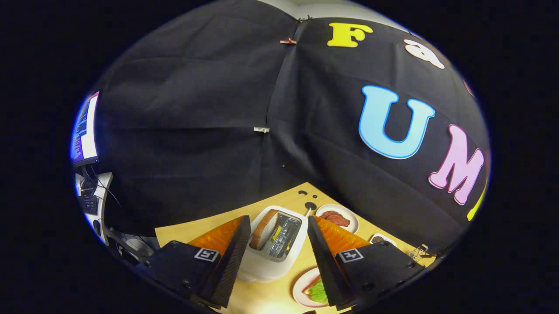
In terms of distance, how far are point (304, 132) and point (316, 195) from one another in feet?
1.299

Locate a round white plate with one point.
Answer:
(300, 291)

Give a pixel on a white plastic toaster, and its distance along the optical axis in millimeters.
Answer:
(273, 255), 219 millimeters

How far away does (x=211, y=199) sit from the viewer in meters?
0.871

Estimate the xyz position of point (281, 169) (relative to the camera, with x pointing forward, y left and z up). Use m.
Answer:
(0.959, 0.018, -0.052)

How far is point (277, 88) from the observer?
30.30 inches

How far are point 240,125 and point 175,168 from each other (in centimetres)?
47.9

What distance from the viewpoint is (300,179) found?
880 mm

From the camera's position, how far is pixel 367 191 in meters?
0.566

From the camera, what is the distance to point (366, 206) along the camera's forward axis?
57.5 cm

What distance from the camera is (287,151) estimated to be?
87.8 centimetres

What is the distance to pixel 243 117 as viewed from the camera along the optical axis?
766 millimetres

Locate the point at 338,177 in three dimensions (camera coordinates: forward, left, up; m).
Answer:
(0.675, -0.274, -0.086)

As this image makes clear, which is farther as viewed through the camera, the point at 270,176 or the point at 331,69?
the point at 270,176

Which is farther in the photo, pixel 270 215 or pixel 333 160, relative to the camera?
pixel 333 160

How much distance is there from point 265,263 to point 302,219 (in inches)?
6.28

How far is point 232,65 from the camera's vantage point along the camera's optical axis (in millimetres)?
542

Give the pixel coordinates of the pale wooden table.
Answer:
(262, 297)

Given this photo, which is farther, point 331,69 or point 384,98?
point 331,69

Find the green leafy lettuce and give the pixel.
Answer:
[318,291]

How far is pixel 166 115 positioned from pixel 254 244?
0.708m
